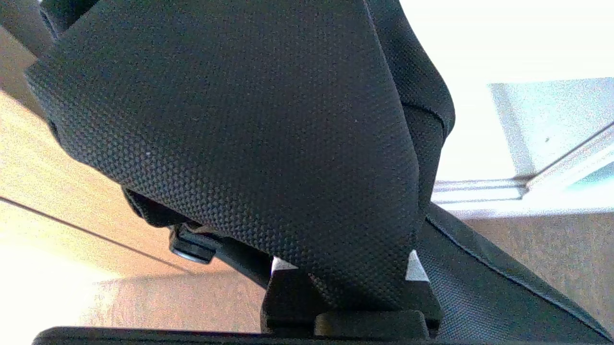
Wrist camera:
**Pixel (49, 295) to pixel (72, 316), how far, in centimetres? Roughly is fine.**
10

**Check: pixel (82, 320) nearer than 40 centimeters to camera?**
Nope

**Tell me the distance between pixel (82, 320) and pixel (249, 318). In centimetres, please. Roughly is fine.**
45

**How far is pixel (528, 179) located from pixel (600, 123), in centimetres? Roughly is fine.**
28

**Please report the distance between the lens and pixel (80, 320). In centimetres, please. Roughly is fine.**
83

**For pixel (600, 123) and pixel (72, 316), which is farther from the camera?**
pixel (72, 316)

